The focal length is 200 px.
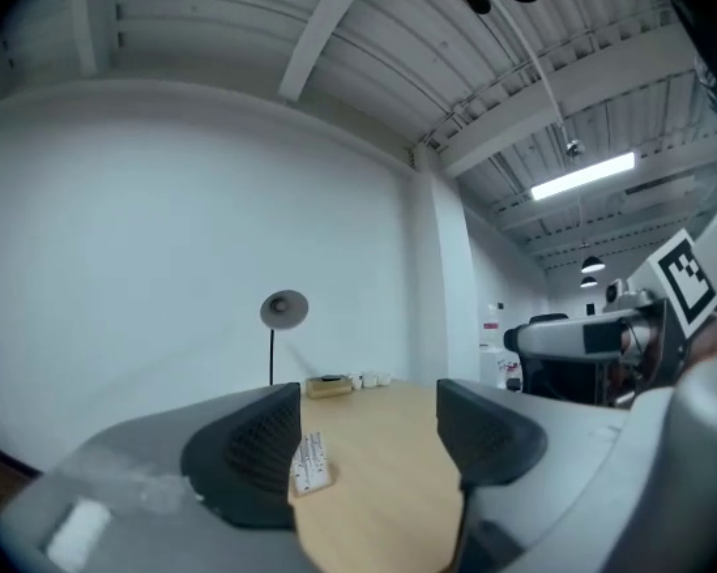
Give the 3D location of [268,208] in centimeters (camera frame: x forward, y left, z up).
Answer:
(104.4, 52.0, 45.1)

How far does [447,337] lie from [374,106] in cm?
204.7

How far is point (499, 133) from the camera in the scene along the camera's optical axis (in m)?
1.19

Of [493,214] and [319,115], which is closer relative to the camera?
[319,115]

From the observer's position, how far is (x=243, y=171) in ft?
3.24

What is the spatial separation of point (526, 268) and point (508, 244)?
1.17 meters

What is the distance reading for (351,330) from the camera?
1.20m

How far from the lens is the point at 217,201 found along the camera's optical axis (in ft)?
2.93

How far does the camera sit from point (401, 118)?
4.939 ft

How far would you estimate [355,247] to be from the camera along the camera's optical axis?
4.349ft

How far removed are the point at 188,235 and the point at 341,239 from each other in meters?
0.88

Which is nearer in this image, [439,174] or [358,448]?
[358,448]

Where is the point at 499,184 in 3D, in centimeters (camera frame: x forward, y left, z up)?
(223.2, -196.7, 143.4)

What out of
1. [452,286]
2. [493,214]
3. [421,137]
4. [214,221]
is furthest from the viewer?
[493,214]

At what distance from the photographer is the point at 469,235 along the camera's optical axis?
2322 mm

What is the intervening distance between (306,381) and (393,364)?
0.63 meters

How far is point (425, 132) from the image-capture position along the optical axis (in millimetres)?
1640

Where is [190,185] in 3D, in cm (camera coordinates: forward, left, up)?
(81.4, 90.8, 53.9)

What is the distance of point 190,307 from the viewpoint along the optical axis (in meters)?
0.77

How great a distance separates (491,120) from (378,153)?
109.0 centimetres

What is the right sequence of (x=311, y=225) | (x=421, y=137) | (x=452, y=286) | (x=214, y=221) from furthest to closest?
(x=421, y=137) > (x=452, y=286) > (x=311, y=225) > (x=214, y=221)

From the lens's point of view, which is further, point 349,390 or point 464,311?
point 464,311

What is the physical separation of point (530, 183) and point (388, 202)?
7.741ft
